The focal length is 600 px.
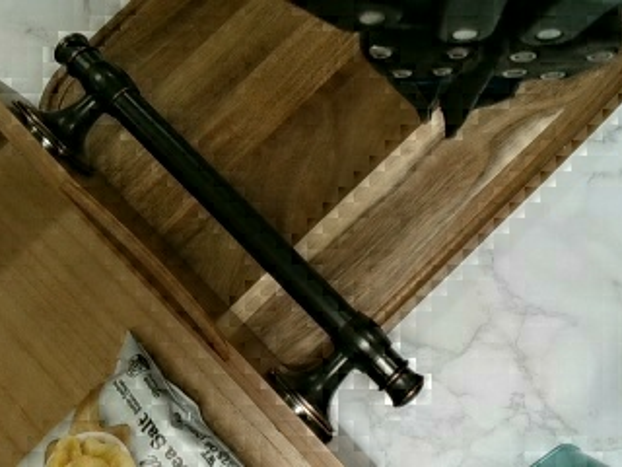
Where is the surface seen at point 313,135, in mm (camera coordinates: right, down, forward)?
(2, -73, 446)

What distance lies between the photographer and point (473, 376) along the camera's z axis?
0.424 m

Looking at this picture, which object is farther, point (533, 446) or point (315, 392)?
point (533, 446)

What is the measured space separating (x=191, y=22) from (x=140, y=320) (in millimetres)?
229

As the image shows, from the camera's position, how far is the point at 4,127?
34.4cm

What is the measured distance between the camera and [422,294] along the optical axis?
423 millimetres

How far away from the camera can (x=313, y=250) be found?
433 mm

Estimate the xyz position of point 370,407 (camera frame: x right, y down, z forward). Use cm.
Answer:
(4.2, 12.3, 42.4)

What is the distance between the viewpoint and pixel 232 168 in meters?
0.446

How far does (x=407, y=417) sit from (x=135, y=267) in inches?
8.51

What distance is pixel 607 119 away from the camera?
0.443 metres

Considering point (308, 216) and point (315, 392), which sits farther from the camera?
point (308, 216)

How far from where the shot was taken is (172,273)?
354 mm

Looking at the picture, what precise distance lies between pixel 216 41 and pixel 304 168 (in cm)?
12.1

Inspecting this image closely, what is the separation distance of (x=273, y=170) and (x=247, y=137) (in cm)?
3.2

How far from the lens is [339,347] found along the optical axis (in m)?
0.353

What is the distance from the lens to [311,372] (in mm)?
349

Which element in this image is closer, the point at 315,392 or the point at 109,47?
the point at 315,392

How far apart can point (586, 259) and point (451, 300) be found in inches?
3.97

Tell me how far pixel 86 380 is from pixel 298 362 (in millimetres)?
143

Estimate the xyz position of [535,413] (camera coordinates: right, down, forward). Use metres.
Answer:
(0.156, 0.125, 0.418)
